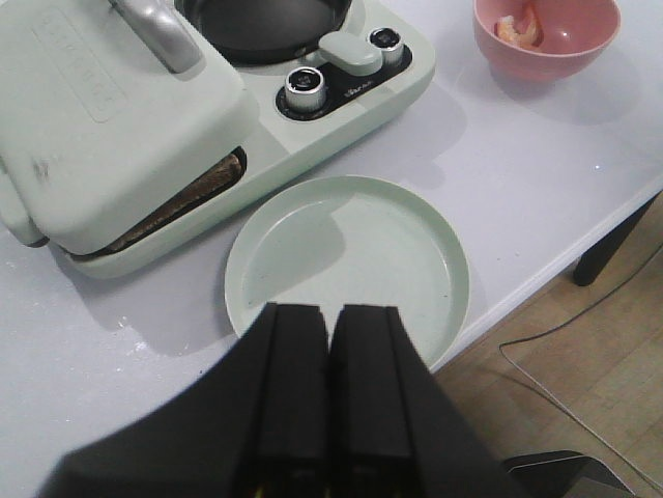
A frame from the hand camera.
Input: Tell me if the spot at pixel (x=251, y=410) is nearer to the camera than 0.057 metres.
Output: No.
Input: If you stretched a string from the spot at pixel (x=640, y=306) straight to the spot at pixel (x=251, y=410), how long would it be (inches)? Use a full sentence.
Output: The vector from the spot at pixel (x=640, y=306) to the spot at pixel (x=251, y=410) has a length of 54.3 inches.
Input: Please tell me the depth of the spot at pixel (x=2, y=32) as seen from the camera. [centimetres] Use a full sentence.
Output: The distance from the camera to the spot at pixel (x=2, y=32) is 40.2 centimetres.
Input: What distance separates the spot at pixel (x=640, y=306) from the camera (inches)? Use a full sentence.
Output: The distance between the lens and the spot at pixel (x=640, y=306) is 48.2 inches.
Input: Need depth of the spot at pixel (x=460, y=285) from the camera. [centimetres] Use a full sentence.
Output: The distance between the lens and the spot at pixel (x=460, y=285) is 38.5 centimetres.
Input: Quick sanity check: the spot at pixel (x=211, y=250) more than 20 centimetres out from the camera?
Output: Yes.
